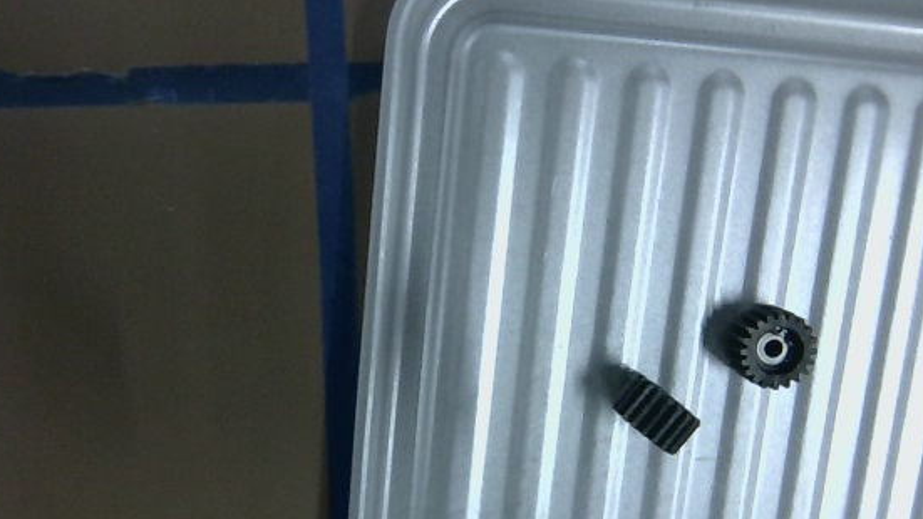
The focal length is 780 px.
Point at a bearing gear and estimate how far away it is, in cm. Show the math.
Position in the image: (769, 344)
Edges: (729, 325), (811, 367)
Span in the image = sqrt((811 - 729)**2 + (367 - 325)**2) = 92 px
Actual span ~ 2.4 cm
Distance from the camera = focal length * actual span / span in the image = 780 * 2.4 / 92 = 20.3 cm
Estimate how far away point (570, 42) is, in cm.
20.6
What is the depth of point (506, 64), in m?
0.206
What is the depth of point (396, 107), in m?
0.197
